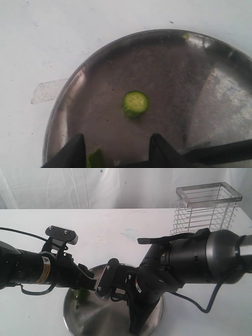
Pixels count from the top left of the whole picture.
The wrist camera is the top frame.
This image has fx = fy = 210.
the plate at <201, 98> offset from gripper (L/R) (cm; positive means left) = -9
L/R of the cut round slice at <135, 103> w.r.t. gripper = right
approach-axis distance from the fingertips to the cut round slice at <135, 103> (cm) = 8
